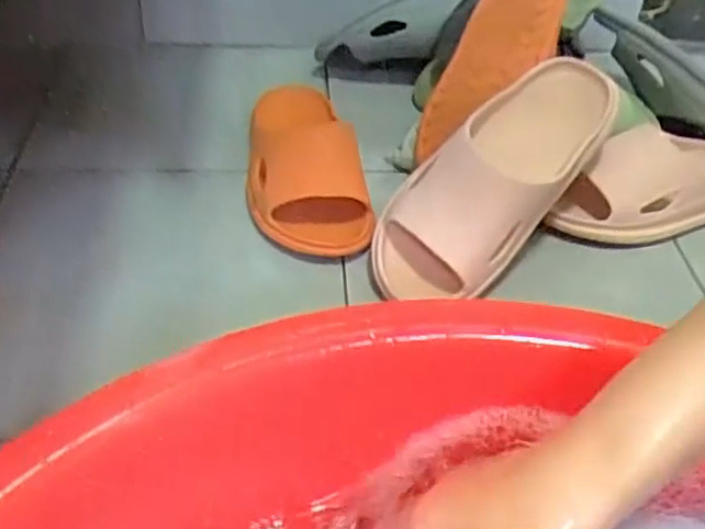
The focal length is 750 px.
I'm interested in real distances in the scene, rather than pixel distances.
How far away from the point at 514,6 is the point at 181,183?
0.358 m

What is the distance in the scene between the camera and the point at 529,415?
36.7 cm

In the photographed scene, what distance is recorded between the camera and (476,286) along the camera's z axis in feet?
1.908

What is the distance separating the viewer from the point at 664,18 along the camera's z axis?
0.990 m

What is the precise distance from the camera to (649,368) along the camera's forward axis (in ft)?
0.966

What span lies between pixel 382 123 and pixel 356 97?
4.6 cm

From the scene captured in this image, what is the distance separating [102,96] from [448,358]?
0.644 meters

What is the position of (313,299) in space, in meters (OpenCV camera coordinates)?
(-0.033, 0.029, 0.625)

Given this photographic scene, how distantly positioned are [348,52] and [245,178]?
222mm

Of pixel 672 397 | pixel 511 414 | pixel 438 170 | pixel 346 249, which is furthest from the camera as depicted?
pixel 346 249

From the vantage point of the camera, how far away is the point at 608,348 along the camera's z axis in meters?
0.354

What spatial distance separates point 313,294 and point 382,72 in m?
0.348

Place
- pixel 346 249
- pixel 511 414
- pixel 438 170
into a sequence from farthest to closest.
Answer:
1. pixel 346 249
2. pixel 438 170
3. pixel 511 414

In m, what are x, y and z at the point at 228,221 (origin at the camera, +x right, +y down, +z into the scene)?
(-0.108, -0.038, 0.654)

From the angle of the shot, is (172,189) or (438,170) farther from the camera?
(172,189)

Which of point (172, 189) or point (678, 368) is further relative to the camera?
point (172, 189)

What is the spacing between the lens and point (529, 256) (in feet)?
2.086

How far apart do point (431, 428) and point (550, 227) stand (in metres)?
0.344

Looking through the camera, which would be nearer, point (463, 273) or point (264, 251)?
point (463, 273)

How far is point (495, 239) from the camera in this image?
57.2 centimetres

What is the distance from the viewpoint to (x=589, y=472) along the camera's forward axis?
29.1 centimetres

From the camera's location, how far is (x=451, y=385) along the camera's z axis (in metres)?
0.364

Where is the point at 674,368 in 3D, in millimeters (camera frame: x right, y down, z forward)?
(124, 40, 288)
